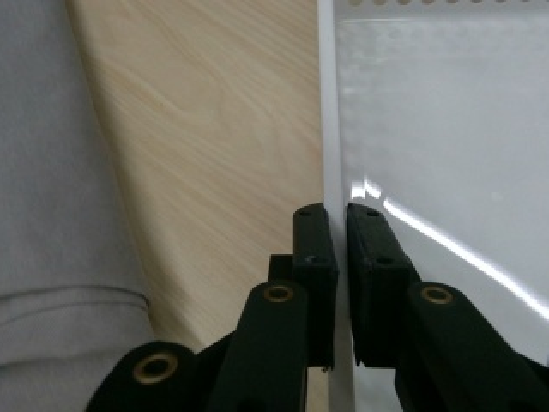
How far does point (24, 50) lie from the point of view of this shot? Point (24, 50) appears at a camera distance of 19.9 centimeters.
Calculate the distance from point (91, 352) to point (81, 105). The straight-line distance between point (91, 352) and point (81, 105) is 11.8 centimeters.
the camera and point (302, 64) less than 50 centimeters apart? (yes/no) yes
how far is point (302, 64) from point (24, 50) in real life The vector from point (24, 50) to point (302, 64) has a length of 14.6 centimeters.
What's the distance from my viewpoint to point (366, 229)? The depth of point (366, 229) is 8.7 centimeters.
does the camera sit more than 30 centimeters from point (55, 31)
(yes/no) no
is point (81, 105) nearer to camera compared to point (91, 352)
(yes/no) no
What is the distance between the camera and point (227, 311)? From the lens, point (227, 311) is about 16.5 centimeters away.
